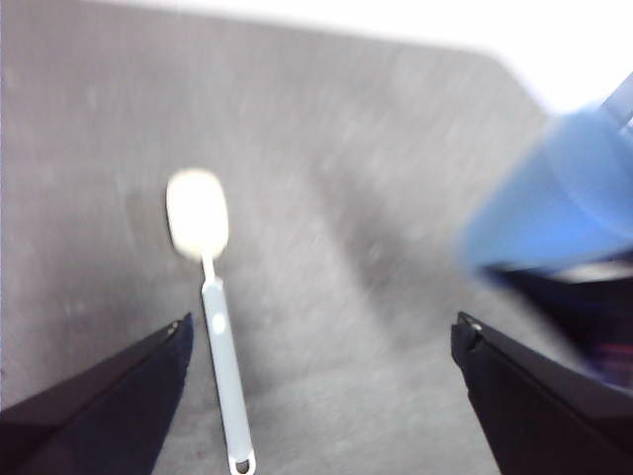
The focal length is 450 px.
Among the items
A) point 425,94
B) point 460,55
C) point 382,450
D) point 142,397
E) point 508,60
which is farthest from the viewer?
point 508,60

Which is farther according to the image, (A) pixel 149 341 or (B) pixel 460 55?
(B) pixel 460 55

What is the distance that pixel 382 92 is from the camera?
2.572ft

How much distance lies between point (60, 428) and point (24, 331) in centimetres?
33.9

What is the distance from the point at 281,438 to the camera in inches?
14.73

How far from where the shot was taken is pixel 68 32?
1.931 ft

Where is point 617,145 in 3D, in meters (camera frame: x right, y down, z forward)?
(0.145, -0.045, 0.222)

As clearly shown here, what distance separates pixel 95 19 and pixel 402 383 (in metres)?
0.622

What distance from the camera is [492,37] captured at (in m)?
1.029

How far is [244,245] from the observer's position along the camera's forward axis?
48.2 centimetres

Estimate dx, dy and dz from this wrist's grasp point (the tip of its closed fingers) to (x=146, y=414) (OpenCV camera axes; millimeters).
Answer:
(-40, 13, -30)

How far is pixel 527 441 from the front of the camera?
0.095m

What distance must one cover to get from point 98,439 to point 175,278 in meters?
0.356

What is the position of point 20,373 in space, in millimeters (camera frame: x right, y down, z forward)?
(-225, 101, 334)

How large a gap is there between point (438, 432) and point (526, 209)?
282 millimetres

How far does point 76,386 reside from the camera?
0.293 ft

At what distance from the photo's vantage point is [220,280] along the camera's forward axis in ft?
1.459

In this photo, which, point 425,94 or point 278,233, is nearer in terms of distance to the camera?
point 278,233

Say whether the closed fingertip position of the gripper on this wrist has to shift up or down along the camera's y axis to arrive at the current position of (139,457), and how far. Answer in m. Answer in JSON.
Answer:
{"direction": "down", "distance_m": 0.022}

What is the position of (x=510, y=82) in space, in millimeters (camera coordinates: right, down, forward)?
(420, -350, 1013)

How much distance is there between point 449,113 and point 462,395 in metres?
0.542

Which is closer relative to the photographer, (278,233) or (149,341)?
(149,341)

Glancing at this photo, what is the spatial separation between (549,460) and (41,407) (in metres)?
0.097

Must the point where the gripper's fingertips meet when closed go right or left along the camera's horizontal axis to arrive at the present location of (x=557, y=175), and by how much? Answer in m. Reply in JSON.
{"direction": "right", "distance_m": 0.112}

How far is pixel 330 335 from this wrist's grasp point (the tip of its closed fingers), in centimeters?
32.6

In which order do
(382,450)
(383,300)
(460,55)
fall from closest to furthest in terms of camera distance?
(382,450)
(383,300)
(460,55)

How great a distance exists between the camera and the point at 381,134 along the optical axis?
2.327ft
